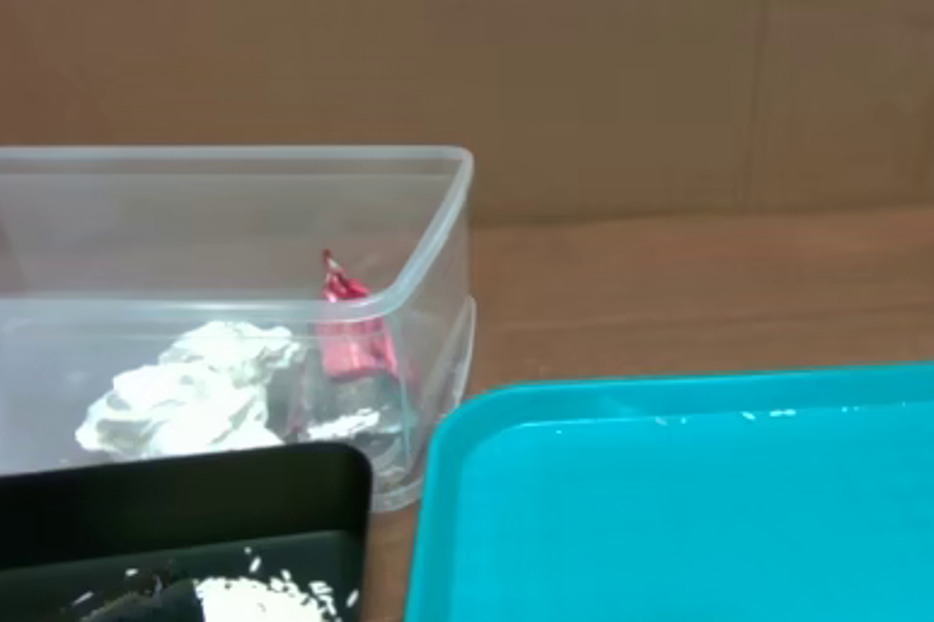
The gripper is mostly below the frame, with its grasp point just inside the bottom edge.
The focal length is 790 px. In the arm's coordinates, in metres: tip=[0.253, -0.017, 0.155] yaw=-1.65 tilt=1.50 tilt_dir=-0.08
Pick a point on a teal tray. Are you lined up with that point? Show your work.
Teal tray: at (688, 528)
Spot straight below the gripper: below the image
Offset right in the image ≈ 0.044 m
Offset up in the image ≈ 0.179 m
Image right, in the arm's axes = (cos(yaw), sin(yaw)) = (cos(-1.65), sin(-1.65)) = (-0.079, -0.997)
Image up, in the arm's axes = (-sin(yaw), cos(yaw)) = (0.997, -0.079)
Move = offset right × image right + offset up × image up = 0.044 × (-0.079, -0.997) + 0.179 × (0.997, -0.079) = (0.175, -0.058) m
New position = tip + move = (0.253, -0.017) + (0.175, -0.058) = (0.428, -0.075) m
Distance to move = √(0.175² + (-0.058)²) = 0.184 m
Lined up (within 0.02 m)? 0.184 ≥ 0.02, so no
